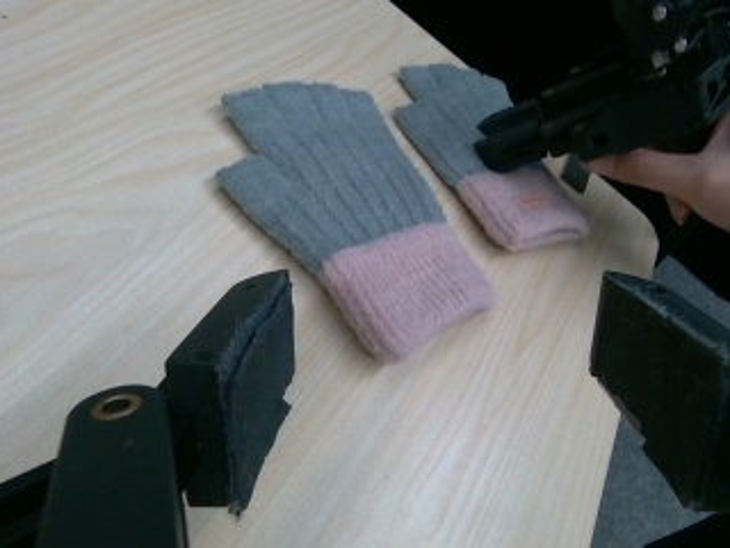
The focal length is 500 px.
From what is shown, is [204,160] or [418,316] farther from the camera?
[204,160]

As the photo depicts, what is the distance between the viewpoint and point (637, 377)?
3.30 inches

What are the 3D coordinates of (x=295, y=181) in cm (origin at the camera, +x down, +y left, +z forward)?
(-4.4, 3.2, 23.7)

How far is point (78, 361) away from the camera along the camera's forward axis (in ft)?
0.567

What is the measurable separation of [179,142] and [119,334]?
0.098 meters

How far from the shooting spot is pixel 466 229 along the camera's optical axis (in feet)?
0.919

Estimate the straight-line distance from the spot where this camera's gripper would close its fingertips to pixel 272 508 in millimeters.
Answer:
105

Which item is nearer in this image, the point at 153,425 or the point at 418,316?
the point at 153,425

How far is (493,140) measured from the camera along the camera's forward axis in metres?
0.292

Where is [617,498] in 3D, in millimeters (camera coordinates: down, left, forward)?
(504, -565, 1064)

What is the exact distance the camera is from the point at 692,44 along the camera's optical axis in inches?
8.84

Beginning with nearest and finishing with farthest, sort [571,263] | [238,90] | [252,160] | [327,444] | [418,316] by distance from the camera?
[327,444] < [418,316] < [252,160] < [238,90] < [571,263]

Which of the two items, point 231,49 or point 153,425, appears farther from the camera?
point 231,49

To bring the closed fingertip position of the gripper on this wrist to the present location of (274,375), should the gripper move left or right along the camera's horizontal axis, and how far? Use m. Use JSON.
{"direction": "left", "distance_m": 0.034}

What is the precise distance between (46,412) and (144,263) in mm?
62

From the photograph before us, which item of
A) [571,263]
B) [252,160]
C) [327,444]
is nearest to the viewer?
[327,444]

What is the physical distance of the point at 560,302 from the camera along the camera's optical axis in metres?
0.280

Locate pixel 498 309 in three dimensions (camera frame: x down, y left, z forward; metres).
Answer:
(0.019, -0.071, 0.258)

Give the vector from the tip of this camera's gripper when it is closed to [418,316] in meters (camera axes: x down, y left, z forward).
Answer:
(0.011, -0.005, 0.099)

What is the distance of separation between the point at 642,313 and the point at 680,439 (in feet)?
0.069

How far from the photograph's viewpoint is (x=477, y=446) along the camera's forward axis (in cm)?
21.2

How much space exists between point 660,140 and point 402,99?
0.512 ft

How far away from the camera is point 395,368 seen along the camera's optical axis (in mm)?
216

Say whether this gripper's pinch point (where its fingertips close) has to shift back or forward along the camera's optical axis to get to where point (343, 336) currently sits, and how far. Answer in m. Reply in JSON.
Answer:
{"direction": "forward", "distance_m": 0.103}

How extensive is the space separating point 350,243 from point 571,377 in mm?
137

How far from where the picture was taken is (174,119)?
24.1cm

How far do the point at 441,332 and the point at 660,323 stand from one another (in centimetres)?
14.3
